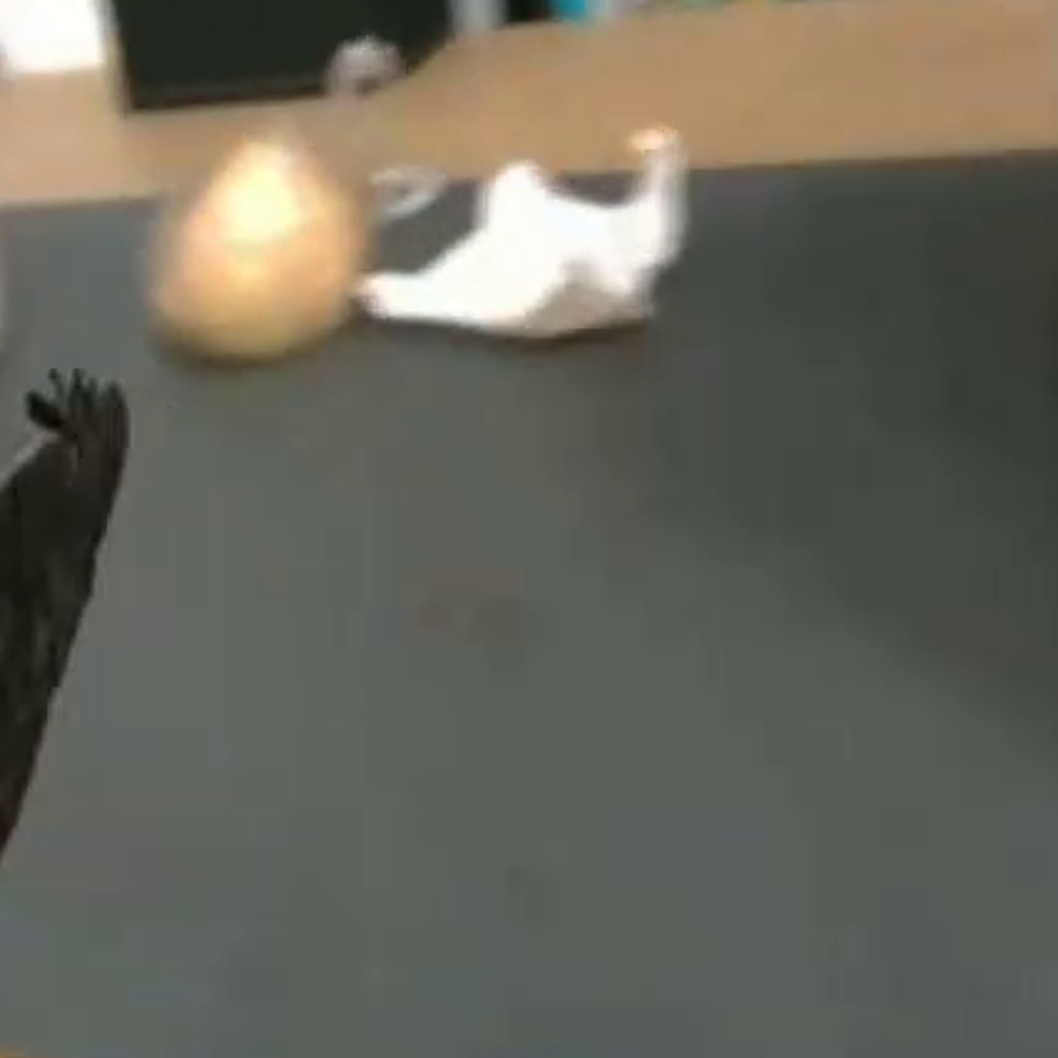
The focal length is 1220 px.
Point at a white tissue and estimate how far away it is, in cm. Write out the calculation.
Pixel: (553, 262)
Edge pixels: (359, 299), (684, 214)
Apparent span = sqrt((684 - 359)^2 + (299 - 214)^2) = 336 px
Actual span: about 12.4 cm
Distance = focal length * actual span / apparent span = 1220 * 12.4 / 336 = 45.0 cm
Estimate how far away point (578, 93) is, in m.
0.662
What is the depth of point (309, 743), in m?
0.285
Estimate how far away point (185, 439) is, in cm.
41.4
